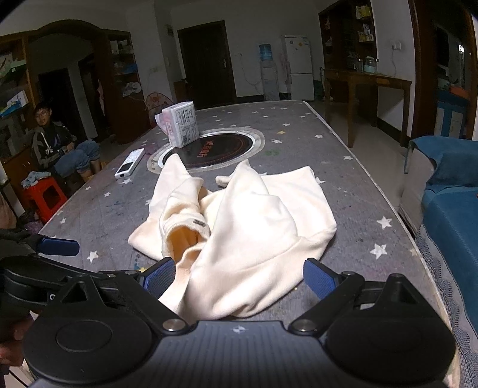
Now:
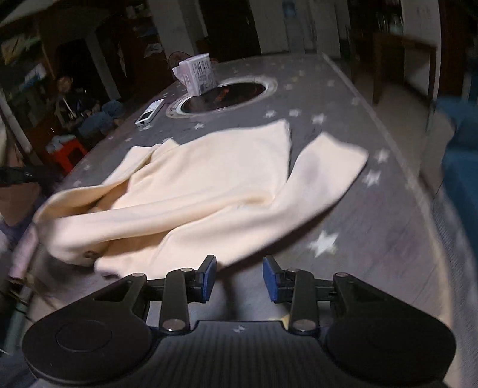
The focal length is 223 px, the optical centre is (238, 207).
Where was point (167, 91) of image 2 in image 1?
[147, 138]
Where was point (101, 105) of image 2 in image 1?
[78, 143]
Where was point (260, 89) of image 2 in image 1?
[245, 141]
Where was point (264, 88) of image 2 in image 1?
[251, 141]
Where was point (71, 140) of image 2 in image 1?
[47, 177]
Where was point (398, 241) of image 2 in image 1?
hidden
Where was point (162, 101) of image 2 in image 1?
[142, 150]
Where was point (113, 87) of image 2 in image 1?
[90, 125]
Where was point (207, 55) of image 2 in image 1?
[191, 103]
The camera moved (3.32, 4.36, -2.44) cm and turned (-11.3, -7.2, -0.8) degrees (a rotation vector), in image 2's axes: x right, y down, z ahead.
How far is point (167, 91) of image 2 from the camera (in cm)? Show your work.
In image 1: (147, 138)
Lens distortion: too large to triangulate
Depth ≈ 77.5 cm
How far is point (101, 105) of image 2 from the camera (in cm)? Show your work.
In image 1: (78, 143)
Lens distortion: too large to triangulate
Depth ≈ 172.0 cm
